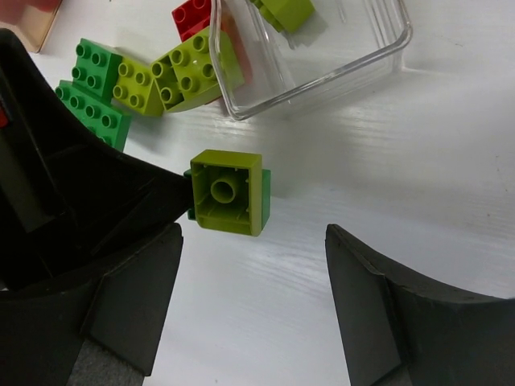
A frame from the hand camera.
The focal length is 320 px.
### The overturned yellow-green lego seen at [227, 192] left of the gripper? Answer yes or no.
yes

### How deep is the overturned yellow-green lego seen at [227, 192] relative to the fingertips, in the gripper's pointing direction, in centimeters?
The approach depth from the fingertips to the overturned yellow-green lego seen at [227, 192] is about 2.3 cm.

